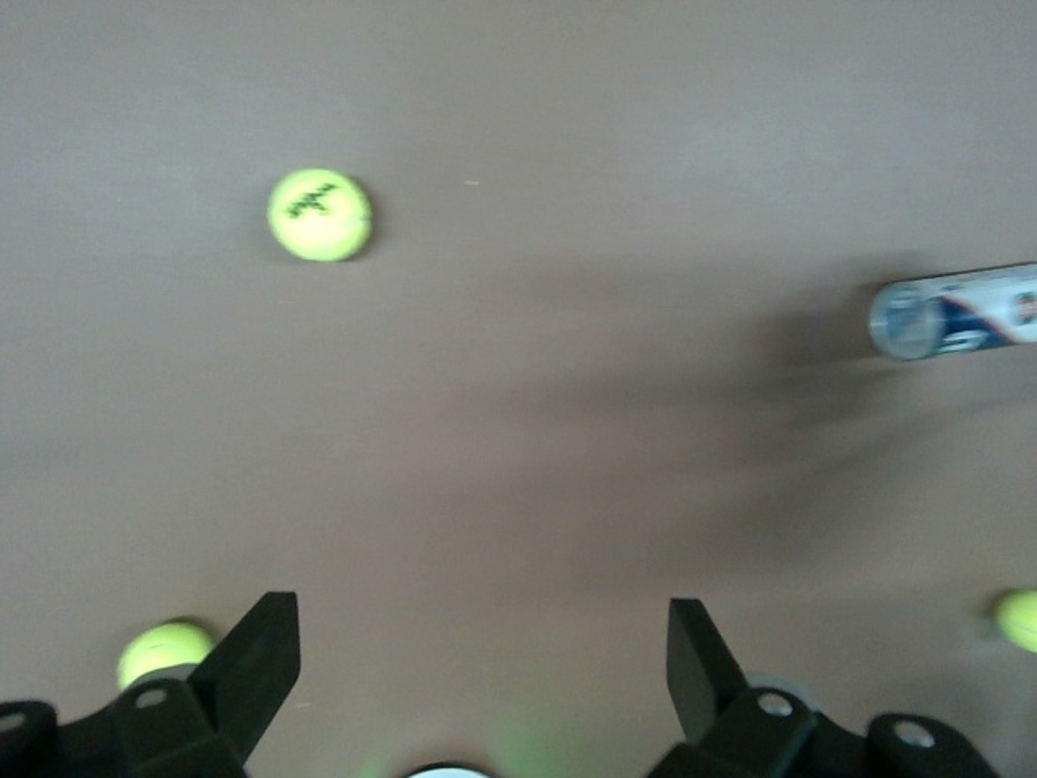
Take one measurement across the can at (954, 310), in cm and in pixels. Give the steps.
True size ≈ 7.1 cm
Endpoints: (949, 275), (960, 352)
Apparent size = √((960 - 949)² + (352 - 275)²) = 78 px
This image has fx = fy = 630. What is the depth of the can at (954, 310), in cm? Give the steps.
Depth = focal length × true size / apparent size = 630 × 7.1 / 78 = 57.3 cm
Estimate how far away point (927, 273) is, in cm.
61.1
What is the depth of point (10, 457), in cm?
52.0
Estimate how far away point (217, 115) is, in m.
0.479
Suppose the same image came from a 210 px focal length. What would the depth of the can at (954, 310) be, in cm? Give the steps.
Depth = focal length × true size / apparent size = 210 × 7.1 / 78 = 19.1 cm
